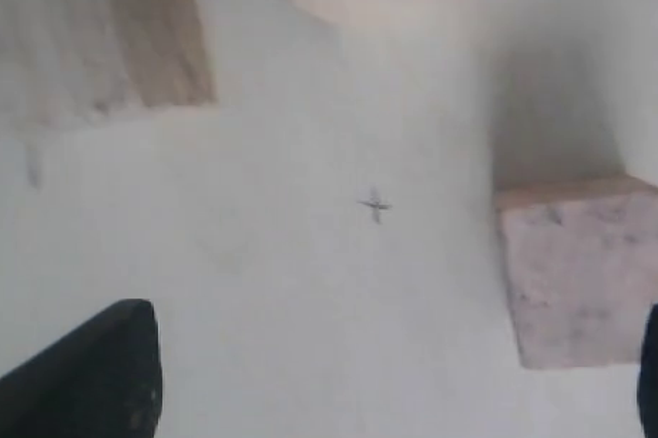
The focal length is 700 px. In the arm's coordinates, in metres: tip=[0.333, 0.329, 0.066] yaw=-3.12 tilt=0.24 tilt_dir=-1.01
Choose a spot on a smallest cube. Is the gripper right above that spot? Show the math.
Smallest cube: pixel (587, 245)
Where the gripper would land: (437, 221)
Gap right in the picture: about 0.037 m
Gap up in the picture: about 0.007 m (measured parallel to the ground, though from here the point appears below the landing spot)
Picture right, in the arm's axes = (cos(yaw), sin(yaw)) = (cos(-3.12), sin(-3.12)) = (-1.000, -0.022)
Picture up, in the arm's axes = (-sin(yaw), cos(yaw)) = (0.022, -1.000)
Move = gap right * picture right + gap up * picture up = 0.037 * (-1.000, -0.022) + 0.007 * (0.022, -1.000) = (-0.037, -0.008) m
New position = tip + move = (0.333, 0.329) + (-0.037, -0.008) = (0.296, 0.321) m
Distance to move = sqrt((-0.037)^2 + (-0.008)^2) = 0.038 m
Lined up (within 0.02 m)? 0.038 >= 0.02, so no
